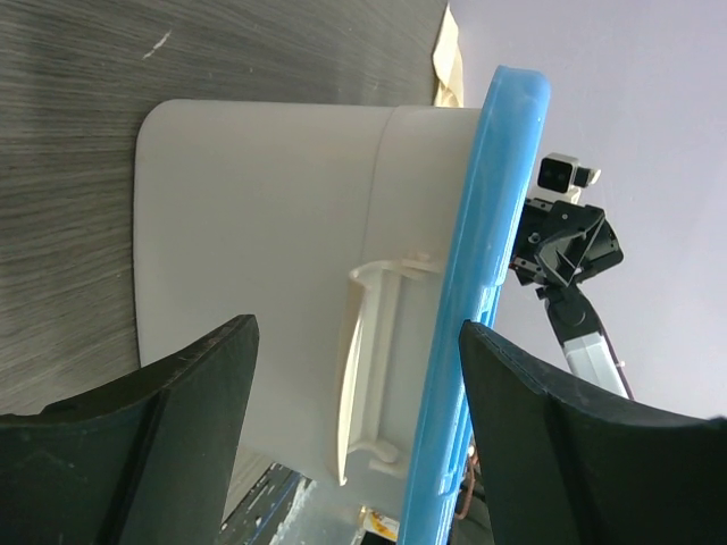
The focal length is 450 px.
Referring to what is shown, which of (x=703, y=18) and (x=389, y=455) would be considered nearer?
(x=389, y=455)

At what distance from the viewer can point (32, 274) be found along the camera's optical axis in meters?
0.19

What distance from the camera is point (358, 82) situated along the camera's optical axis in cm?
47.1

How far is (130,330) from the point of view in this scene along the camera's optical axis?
246 millimetres

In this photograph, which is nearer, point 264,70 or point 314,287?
point 314,287

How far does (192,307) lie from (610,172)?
824mm

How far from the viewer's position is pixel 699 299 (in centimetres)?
82.2

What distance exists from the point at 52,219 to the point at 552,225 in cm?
50.3

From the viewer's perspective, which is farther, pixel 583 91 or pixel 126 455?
pixel 583 91

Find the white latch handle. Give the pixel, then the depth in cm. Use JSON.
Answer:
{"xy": [369, 363], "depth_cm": 18.5}

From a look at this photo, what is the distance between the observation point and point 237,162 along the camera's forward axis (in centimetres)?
20.1

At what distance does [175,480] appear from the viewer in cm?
8.3

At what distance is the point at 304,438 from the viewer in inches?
8.45

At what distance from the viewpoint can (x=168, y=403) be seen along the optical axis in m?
0.08

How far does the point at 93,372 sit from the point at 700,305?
974mm

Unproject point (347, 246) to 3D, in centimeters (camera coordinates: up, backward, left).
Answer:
(1.1, -18.2, 0.7)

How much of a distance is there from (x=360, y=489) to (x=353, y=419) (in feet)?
0.13

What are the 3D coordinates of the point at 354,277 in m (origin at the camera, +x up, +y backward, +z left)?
(-0.001, -0.154, 0.003)
